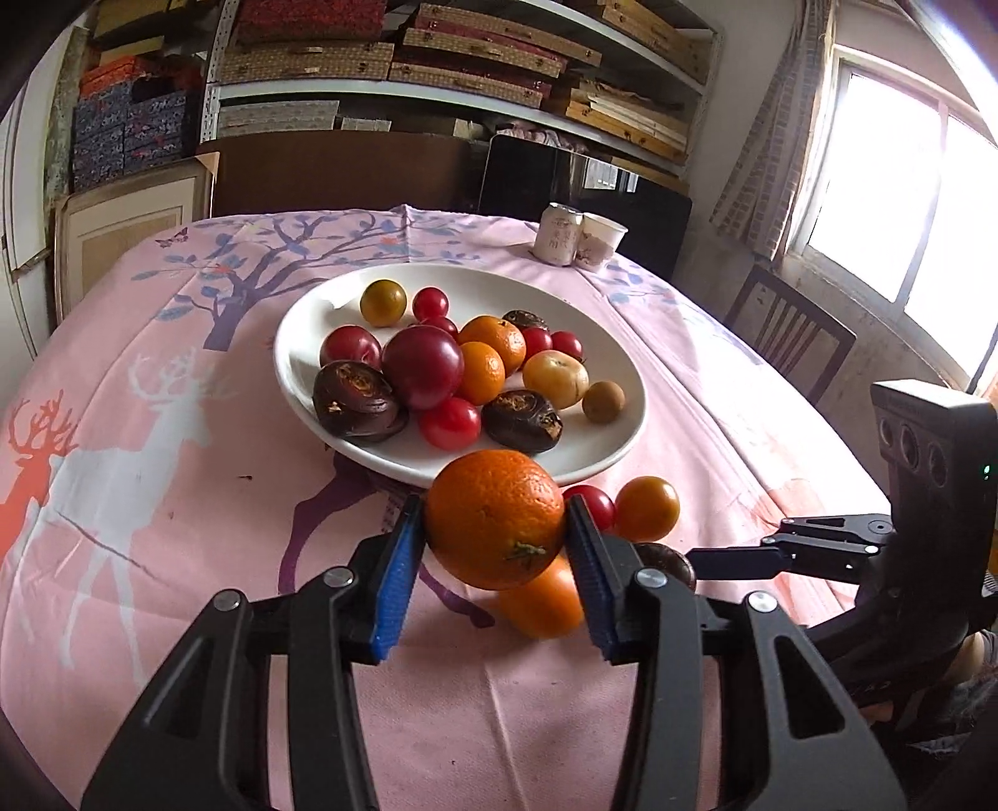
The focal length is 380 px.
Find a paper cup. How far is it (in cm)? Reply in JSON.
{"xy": [600, 237], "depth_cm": 52.8}
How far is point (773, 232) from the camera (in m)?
1.038
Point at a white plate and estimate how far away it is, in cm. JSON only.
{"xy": [587, 448], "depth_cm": 22.9}
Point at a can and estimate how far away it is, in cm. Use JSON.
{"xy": [556, 243], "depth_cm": 52.9}
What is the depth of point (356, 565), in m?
0.084
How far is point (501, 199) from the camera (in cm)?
111.3
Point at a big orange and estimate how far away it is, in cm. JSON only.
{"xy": [493, 516], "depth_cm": 10.1}
